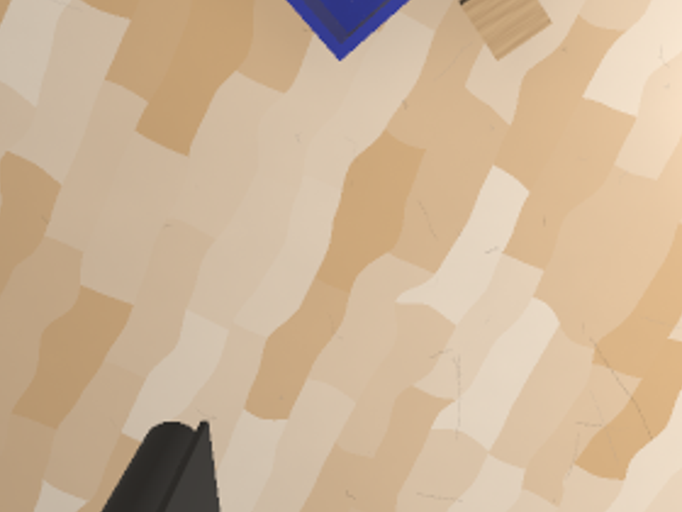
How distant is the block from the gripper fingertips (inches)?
Looks like 10.3 inches.
